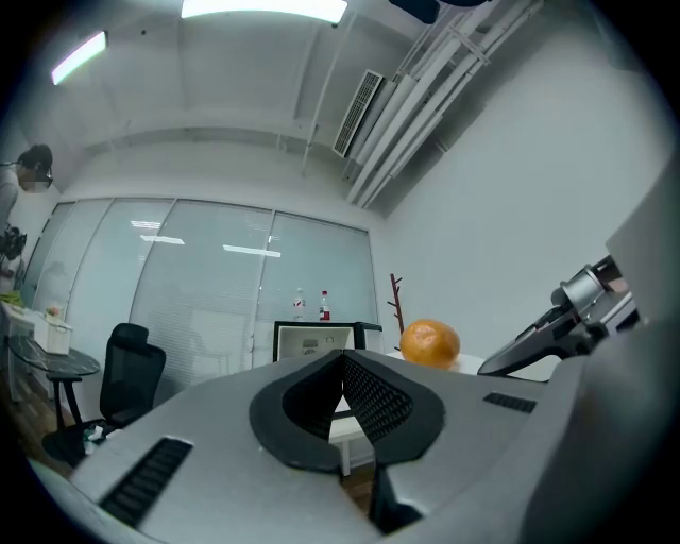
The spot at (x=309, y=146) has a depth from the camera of 1.47 metres.
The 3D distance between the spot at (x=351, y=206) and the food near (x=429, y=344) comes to 1.95 metres.
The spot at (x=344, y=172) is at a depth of 1.97 metres.
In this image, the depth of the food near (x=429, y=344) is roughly 0.16 metres.
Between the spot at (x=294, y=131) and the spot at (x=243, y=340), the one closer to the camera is the spot at (x=243, y=340).
